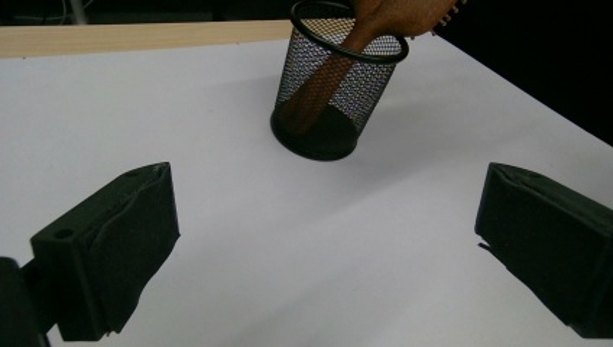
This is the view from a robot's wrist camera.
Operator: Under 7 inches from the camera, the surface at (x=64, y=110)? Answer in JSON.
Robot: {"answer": false}
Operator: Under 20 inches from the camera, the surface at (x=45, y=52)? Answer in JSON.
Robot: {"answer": true}
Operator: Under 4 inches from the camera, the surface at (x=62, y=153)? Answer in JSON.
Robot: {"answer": false}
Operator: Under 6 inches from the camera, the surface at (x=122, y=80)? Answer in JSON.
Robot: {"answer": false}
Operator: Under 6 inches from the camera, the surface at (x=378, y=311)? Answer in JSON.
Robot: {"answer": false}
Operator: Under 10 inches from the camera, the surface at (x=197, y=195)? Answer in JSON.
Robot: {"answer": true}
